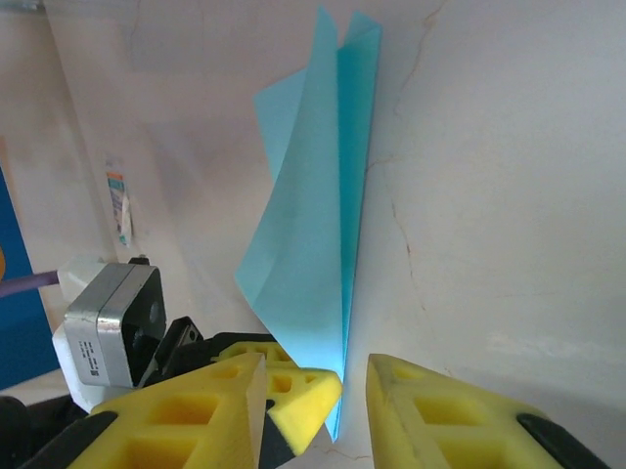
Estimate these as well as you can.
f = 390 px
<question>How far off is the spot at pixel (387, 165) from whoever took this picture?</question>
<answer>The camera is 14.3 centimetres from the spot at pixel (387, 165).</answer>
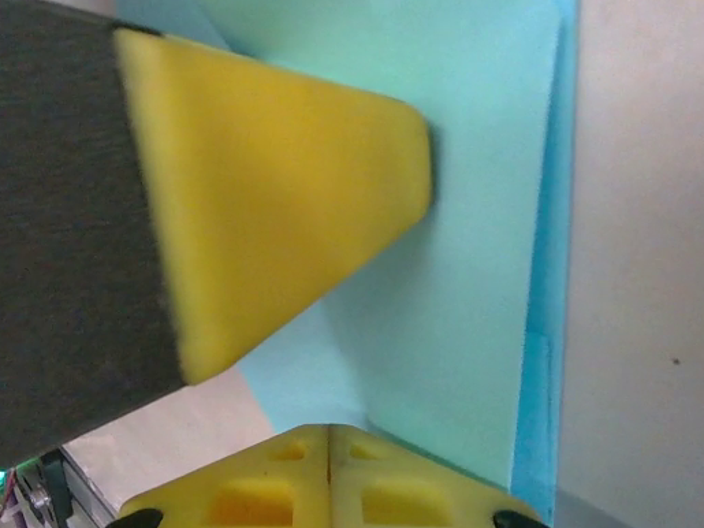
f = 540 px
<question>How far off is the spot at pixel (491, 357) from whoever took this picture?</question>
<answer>The camera is 8.0 centimetres from the spot at pixel (491, 357).</answer>
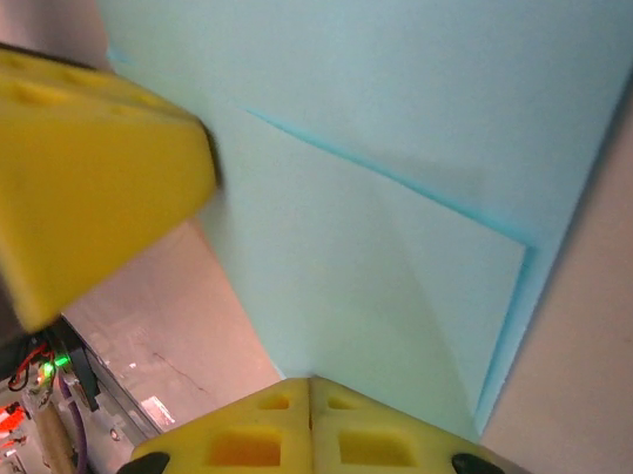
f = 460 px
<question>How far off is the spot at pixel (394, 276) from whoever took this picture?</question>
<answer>The camera is 6.6 centimetres from the spot at pixel (394, 276).</answer>
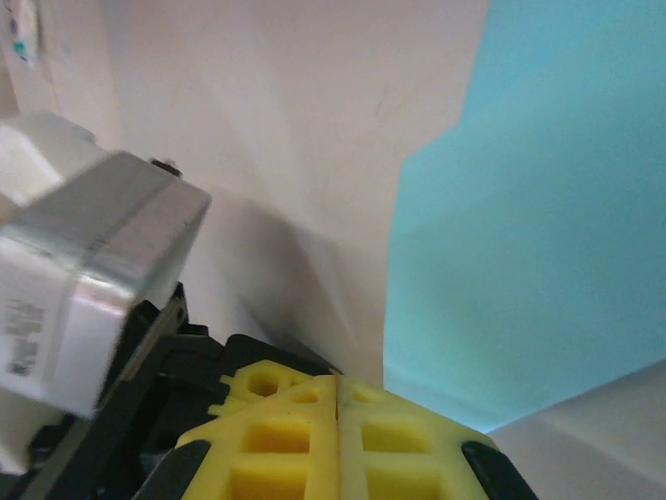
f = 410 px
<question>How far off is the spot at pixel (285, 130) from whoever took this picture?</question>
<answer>The camera is 13.7 centimetres from the spot at pixel (285, 130).</answer>
